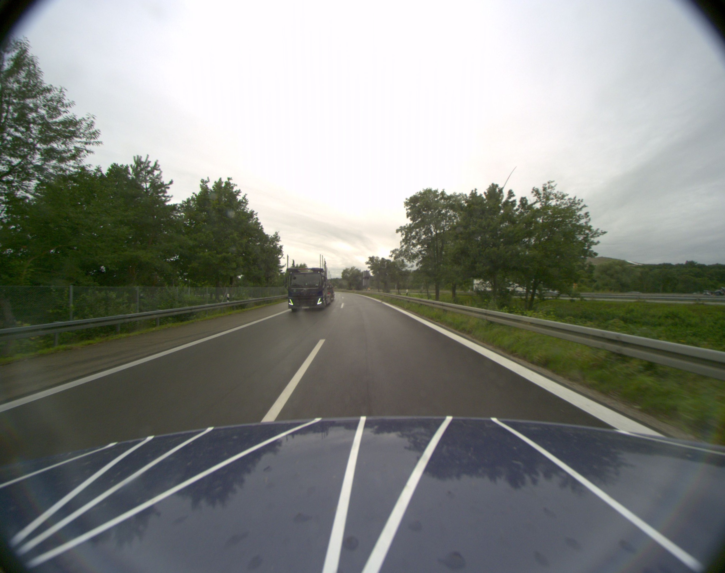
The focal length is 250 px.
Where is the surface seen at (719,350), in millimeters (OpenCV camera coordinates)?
(26346, 4540, 18859)

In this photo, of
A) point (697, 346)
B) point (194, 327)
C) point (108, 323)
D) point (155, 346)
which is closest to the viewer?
point (155, 346)

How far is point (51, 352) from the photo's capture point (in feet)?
26.5

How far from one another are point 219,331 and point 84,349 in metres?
3.78

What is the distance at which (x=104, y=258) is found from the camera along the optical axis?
11804 millimetres

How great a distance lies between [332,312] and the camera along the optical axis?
1722 centimetres

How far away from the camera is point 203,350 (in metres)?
7.41

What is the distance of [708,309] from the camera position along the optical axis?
22864 mm

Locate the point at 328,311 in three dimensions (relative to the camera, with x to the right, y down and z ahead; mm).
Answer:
(-2430, 1509, 17369)

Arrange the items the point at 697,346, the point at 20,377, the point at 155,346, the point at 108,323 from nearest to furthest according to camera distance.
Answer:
1. the point at 20,377
2. the point at 155,346
3. the point at 108,323
4. the point at 697,346

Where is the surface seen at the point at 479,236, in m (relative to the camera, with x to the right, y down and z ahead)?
(7.07, -3.21, 15.53)

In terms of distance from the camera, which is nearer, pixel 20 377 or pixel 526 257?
pixel 20 377

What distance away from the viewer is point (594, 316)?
1103 inches

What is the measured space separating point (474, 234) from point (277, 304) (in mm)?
21020

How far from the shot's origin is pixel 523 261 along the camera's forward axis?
46.1 ft

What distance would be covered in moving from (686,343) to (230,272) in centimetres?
3845

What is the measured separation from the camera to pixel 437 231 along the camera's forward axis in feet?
84.8

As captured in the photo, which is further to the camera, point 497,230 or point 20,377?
point 497,230

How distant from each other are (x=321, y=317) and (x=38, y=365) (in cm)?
977

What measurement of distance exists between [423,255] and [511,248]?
15346 millimetres

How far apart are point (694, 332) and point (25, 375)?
37799 millimetres

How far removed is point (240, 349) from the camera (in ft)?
24.2

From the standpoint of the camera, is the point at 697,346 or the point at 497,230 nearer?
the point at 497,230
